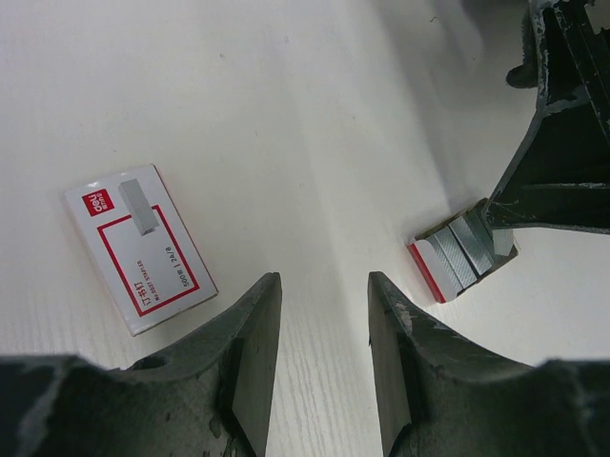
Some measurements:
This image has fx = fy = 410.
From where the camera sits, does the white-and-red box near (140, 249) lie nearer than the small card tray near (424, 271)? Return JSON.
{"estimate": true}
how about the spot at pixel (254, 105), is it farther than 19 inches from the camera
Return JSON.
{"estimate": false}
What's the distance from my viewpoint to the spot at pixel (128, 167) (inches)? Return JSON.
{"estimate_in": 7.9}
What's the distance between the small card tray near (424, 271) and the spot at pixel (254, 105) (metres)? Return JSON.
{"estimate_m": 0.134}
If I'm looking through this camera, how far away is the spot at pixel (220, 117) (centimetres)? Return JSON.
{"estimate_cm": 22.4}
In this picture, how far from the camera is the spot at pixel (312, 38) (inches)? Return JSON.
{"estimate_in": 10.2}
